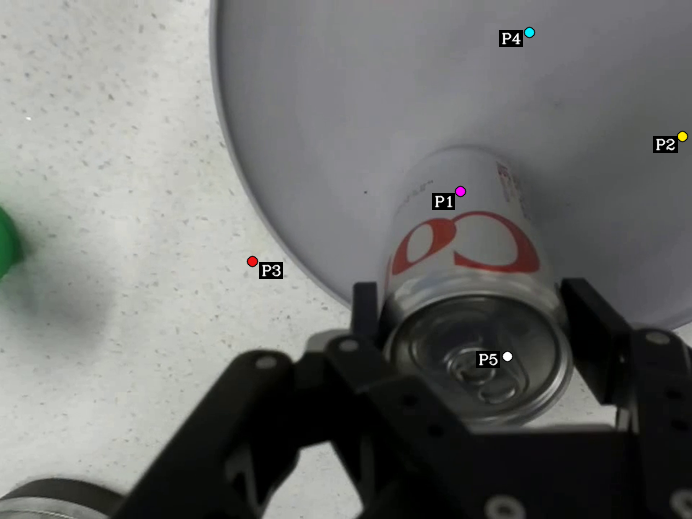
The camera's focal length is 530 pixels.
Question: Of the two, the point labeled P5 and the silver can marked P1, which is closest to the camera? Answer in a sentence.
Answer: Checking the point labeled P5 against the silver can marked P1, the one with less depth is the point labeled P5.

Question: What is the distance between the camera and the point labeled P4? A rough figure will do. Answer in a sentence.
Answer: From the viewpoint of this photo, the point labeled P4 is 0.20 meters away.

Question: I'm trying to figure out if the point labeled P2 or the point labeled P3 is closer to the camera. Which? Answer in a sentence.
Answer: Comparing the point labeled P2 and the point labeled P3, the smaller distance from the camera belongs to the point labeled P2.

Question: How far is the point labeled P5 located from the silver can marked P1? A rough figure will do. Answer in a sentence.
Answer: A straight line from the point labeled P5 to the silver can marked P1 would be 0.06 meters long.

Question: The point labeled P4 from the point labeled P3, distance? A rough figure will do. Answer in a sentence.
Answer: The real-world distance between the point labeled P4 and the point labeled P3 is approximately 0.16 meters.

